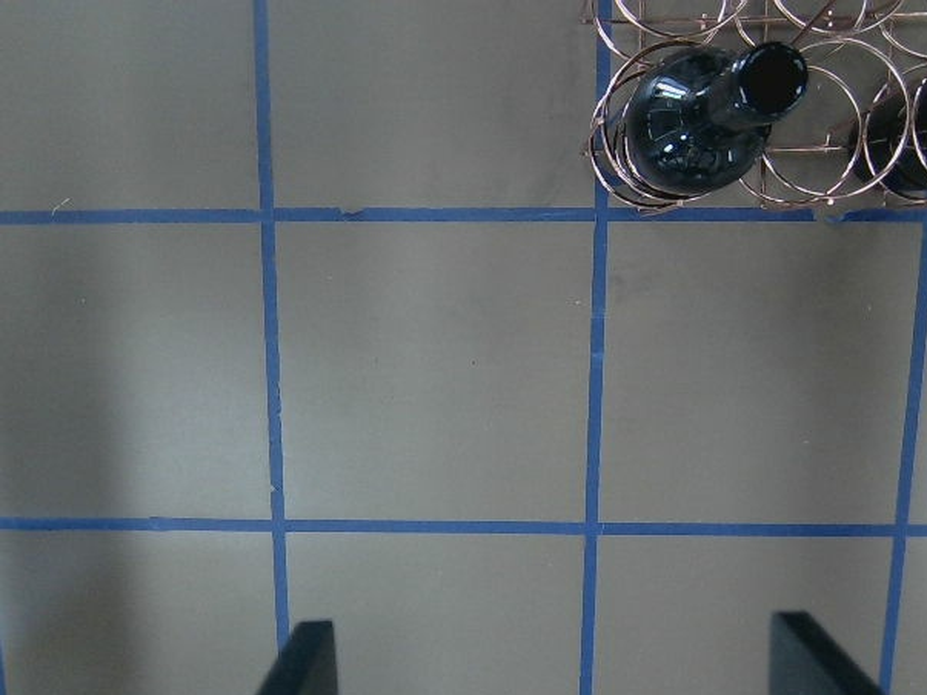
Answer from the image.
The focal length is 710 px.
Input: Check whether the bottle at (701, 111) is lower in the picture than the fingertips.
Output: no
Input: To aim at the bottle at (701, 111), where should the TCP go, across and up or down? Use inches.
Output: right 3.1 and up 6.2
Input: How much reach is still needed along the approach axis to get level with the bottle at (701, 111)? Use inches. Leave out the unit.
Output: 6.6
